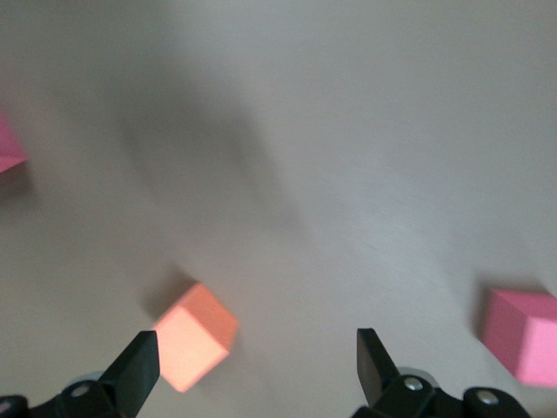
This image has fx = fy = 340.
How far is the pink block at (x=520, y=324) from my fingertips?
10.0 inches.
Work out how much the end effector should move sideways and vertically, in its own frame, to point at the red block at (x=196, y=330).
The in-plane displacement from the gripper axis to the red block at (x=196, y=330) amounts to 2.4 inches to the left and 2.4 inches down.
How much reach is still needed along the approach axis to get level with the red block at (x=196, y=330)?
About 4.9 inches, forward only.
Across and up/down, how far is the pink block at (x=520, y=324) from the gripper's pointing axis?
You'd move 8.6 inches to the right and 2.1 inches down.
